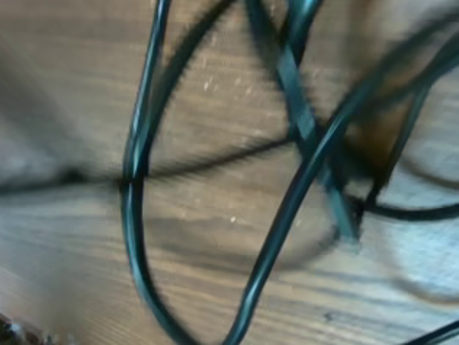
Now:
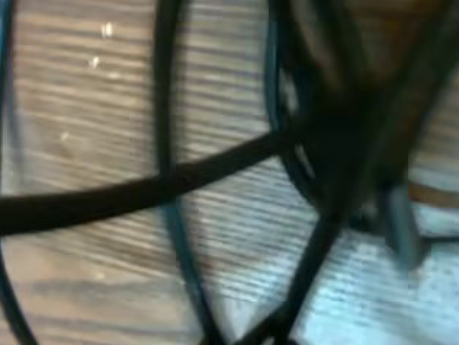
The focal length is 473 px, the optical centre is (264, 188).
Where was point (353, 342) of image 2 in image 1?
[344, 265]
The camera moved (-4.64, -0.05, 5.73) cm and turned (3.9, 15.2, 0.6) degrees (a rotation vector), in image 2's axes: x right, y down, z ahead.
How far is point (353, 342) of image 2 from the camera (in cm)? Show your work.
Match in image 1: (344, 265)
Lens distortion: small
Corrected for the turn = (344, 265) rotated by (-3.9, -15.2, -0.6) degrees = (219, 298)
Parallax in x = 219 − 353 = -134 px
Pixels from centre = 219 − 264 = -45 px
Depth = (focal length × move right − pixels from centre × move ahead) / parallax = (473 × (-4.64) − (-45) × 5.73) / (-134) = (-2194.72 − (-257.85)) / (-134) = -1936.87 / (-134) = 14.5 cm
